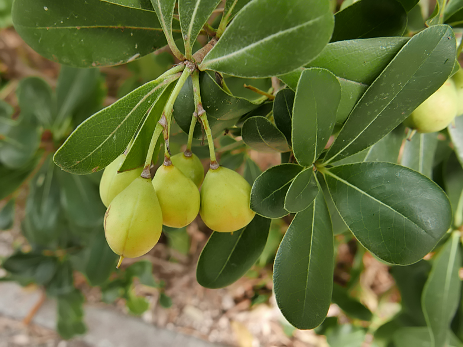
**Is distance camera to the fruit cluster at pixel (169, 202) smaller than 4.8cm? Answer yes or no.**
no

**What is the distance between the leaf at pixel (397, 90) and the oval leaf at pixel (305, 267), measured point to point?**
4.9cm

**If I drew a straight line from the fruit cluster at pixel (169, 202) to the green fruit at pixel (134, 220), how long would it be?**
0.9cm

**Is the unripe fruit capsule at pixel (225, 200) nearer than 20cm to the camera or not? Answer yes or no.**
yes

